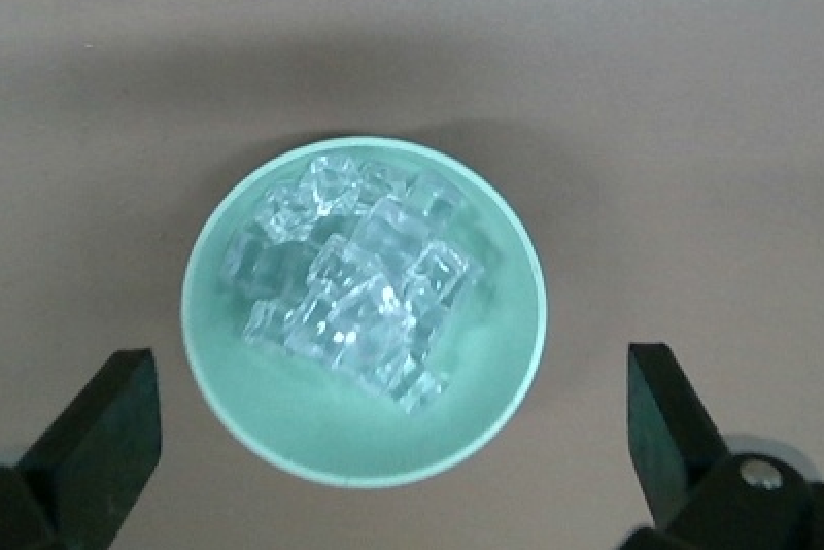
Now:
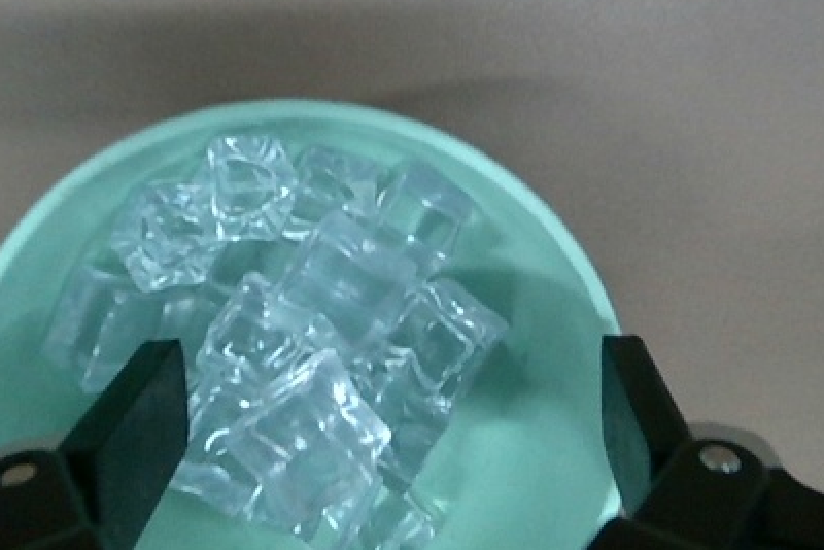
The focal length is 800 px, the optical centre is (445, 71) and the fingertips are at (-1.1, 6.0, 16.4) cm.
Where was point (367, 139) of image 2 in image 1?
[400, 157]
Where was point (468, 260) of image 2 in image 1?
[460, 227]
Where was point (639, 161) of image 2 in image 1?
[565, 171]
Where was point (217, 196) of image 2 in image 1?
[317, 190]
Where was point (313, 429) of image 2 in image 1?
[372, 315]
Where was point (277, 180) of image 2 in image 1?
[349, 180]
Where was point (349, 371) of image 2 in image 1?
[392, 286]
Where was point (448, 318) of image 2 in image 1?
[448, 259]
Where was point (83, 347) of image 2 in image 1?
[242, 275]
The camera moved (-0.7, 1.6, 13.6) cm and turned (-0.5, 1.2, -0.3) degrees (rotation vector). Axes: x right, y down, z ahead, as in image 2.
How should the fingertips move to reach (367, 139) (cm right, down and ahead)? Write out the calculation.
Same point in image 1: (400, 157)
Lens distortion: small, but the parallax is too slight for a reliable depth
Estimated depth ≈ 16.4 cm
Right of the camera = (x − centre x) × depth / focal length = (367 − 445) × 16.4 / 800 = -1.6 cm
Down from the camera = (y − centre y) × depth / focal length = (139 − 71) × 16.4 / 800 = 1.4 cm
Offset = (right, down, depth) − fingertips = (-1.6, 1.4, 16.4) − (-1.1, 6.0, 16.4) = (-0.5, -4.6, 0.0) cm
If I closed now, would that point be between the fingertips? no
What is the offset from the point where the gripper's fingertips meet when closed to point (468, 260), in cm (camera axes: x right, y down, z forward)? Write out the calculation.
Same point in image 1: (460, 227)
Lens distortion: small
Without the rotation = (460, 227) rotated by (0.5, -1.2, 0.3) degrees = (442, 220)
Parallax in y = 220 − 260 = -40 px
Pixels from centre = 220 − 71 = 149 px
Depth = (focal length × move down − pixels from centre × move ahead) / parallax = (800 × 1.6 − 149 × 13.6) / (-40) = (1280 − 2026.4) / (-40) = -746.4 / (-40) = 18.7 cm
Right of the camera = (x − centre x) × depth / focal length = (468 − 445) × 18.7 / 800 = 0.5 cm
Down from the camera = (y − centre y) × depth / focal length = (260 − 71) × 18.7 / 800 = 4.4 cm
Offset = (right, down, depth) − fingertips = (0.5, 4.4, 18.7) − (-1.1, 6.0, 16.4) = (1.6, -1.6, 2.3) cm
If I closed now, would that point be between the fingertips? no
